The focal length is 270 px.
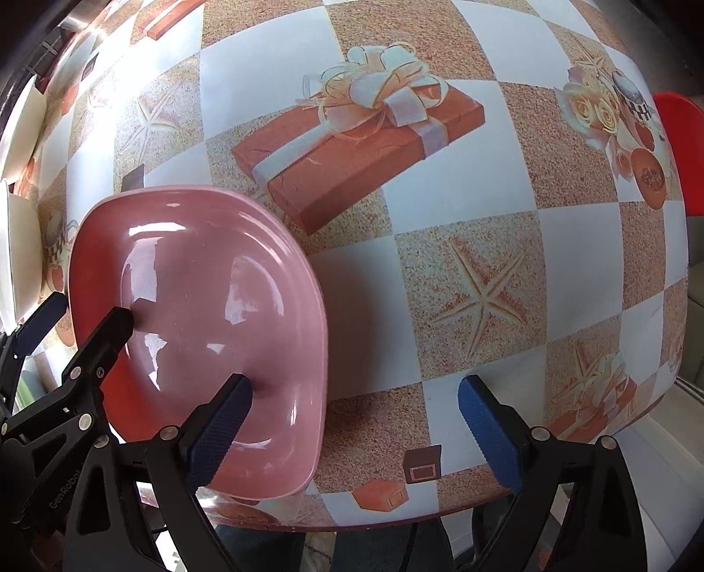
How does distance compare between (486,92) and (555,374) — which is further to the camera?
(555,374)

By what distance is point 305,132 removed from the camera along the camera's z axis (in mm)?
98

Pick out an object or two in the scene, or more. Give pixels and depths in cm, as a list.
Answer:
- table [462,185]: 9.7 cm

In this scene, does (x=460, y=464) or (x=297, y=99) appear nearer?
(x=297, y=99)

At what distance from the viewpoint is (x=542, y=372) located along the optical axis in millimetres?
113

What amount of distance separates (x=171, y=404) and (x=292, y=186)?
0.138 meters

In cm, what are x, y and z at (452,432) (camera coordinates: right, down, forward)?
(5.2, 6.9, 12.4)

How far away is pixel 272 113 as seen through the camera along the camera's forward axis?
0.312ft

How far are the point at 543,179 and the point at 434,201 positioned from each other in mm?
56

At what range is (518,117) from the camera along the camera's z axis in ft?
0.281

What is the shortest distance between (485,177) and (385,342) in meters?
0.082

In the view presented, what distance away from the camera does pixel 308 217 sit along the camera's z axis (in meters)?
0.106

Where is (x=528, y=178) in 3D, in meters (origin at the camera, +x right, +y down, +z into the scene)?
(0.077, -0.054, 0.093)

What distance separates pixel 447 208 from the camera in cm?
10.0

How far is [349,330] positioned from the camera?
115 millimetres

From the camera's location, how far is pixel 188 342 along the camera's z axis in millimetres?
119

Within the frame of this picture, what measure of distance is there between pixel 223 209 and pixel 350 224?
0.177 ft
